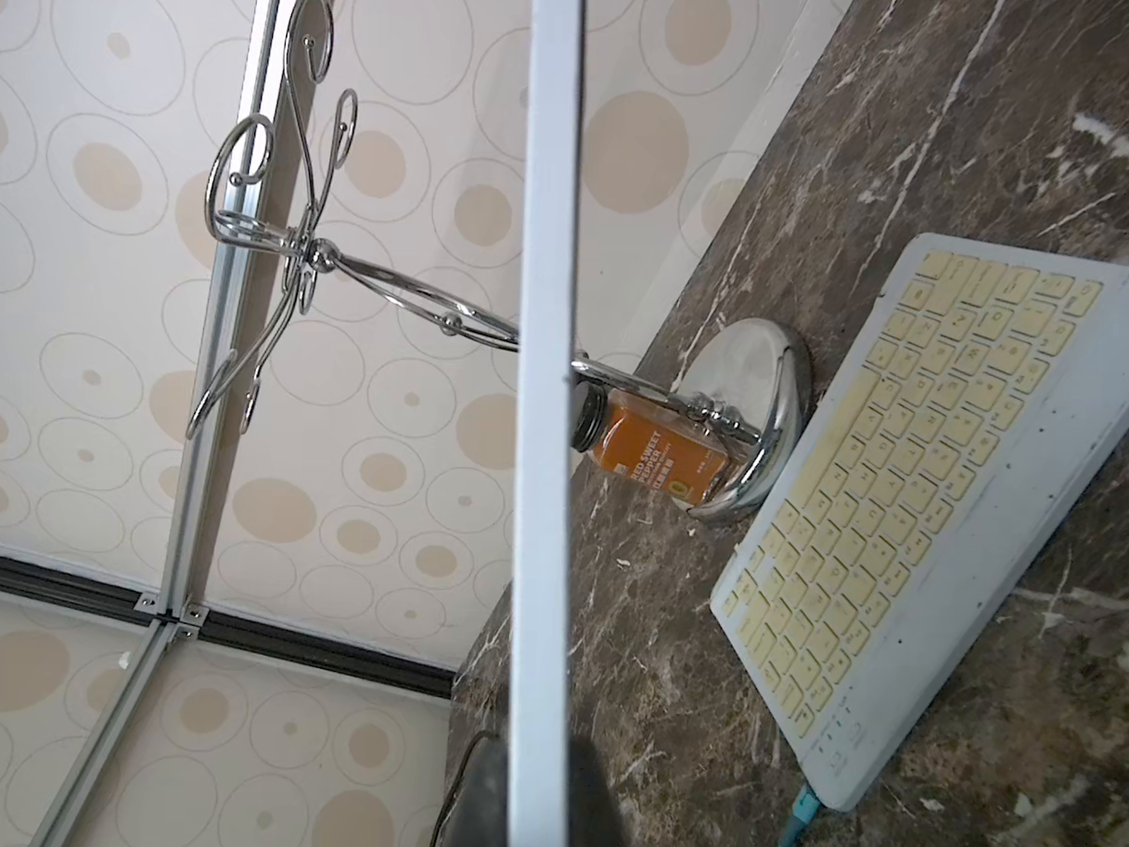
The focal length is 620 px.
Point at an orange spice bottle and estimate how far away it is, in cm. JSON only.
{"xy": [635, 436], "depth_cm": 39.7}
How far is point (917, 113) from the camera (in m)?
0.387
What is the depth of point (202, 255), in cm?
63.2
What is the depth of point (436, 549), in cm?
86.3
